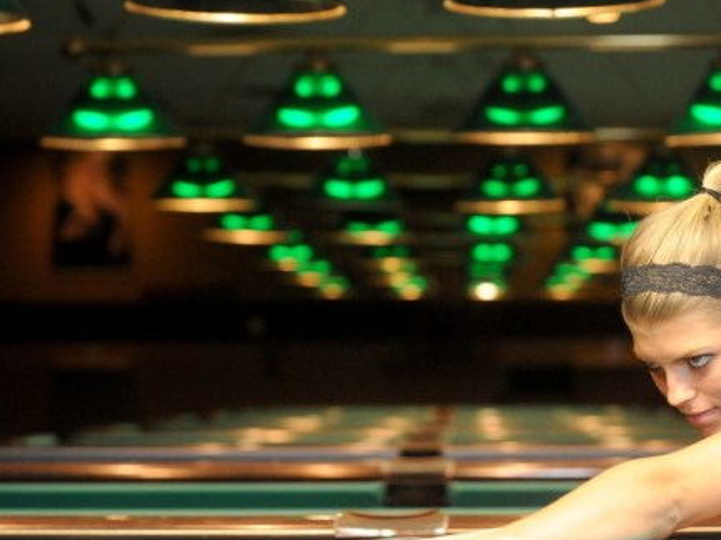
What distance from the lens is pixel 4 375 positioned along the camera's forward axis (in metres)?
17.1

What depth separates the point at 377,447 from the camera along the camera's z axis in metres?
7.42

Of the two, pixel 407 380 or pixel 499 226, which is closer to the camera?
pixel 499 226

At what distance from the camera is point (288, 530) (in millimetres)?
3080

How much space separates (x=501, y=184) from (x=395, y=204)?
2.12ft

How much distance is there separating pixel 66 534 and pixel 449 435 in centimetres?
559

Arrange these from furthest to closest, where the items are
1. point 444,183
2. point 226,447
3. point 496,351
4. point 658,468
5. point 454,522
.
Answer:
point 496,351, point 444,183, point 226,447, point 454,522, point 658,468

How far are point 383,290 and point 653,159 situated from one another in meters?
9.38

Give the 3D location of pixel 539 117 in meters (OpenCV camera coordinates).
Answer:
(0.68, -0.58, 6.93)

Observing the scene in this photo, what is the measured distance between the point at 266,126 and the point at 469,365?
36.0 feet

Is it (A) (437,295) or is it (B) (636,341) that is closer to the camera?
(B) (636,341)

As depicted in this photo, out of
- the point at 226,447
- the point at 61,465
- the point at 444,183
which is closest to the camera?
the point at 61,465

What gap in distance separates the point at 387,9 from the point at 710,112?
157 inches

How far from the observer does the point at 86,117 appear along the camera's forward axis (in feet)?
22.8

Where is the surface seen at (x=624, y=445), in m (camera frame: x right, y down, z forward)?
(1.02, 0.68, 6.98)

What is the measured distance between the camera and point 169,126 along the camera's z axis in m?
7.04

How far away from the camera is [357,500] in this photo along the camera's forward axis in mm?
4654

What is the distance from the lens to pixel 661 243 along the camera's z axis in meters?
2.88

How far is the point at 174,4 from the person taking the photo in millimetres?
4753

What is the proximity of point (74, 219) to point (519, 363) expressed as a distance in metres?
4.51

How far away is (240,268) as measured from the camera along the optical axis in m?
17.5

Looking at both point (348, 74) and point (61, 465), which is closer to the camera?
point (61, 465)

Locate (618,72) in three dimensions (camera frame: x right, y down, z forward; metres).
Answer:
(1.81, -1.39, 12.77)
